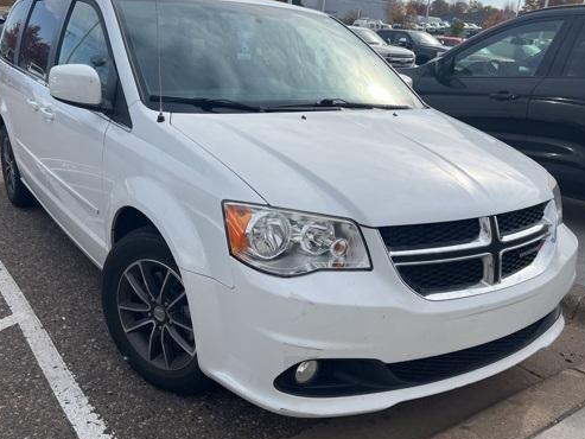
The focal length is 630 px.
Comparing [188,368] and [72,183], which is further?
[72,183]

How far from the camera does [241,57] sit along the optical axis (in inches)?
131

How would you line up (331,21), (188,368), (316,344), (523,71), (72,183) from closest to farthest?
(316,344)
(188,368)
(72,183)
(331,21)
(523,71)

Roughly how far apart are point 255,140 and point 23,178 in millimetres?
3063

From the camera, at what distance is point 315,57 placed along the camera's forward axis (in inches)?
143

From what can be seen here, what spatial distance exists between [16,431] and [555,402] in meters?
2.36

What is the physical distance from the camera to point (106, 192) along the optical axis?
306 cm

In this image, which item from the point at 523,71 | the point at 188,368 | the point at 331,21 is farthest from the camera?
the point at 523,71

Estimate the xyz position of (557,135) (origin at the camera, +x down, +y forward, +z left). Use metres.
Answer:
(-0.67, 5.17, -2.12)

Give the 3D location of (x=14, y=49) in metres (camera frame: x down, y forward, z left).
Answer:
(-1.36, 4.92, 2.21)

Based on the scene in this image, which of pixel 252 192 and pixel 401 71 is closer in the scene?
pixel 252 192

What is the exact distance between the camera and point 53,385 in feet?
9.40

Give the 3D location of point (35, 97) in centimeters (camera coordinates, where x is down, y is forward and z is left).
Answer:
(-81, 412, 172)

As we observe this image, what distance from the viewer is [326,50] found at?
3.77m

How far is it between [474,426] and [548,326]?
60 cm

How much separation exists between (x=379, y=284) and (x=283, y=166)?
0.58 meters

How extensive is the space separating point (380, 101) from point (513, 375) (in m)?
1.62

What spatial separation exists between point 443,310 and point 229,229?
83 centimetres

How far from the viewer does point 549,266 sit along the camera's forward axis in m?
2.80

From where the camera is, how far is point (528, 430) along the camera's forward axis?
273 centimetres

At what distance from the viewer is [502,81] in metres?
5.50

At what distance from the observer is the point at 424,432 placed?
2.81 m

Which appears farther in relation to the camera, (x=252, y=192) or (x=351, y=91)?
(x=351, y=91)
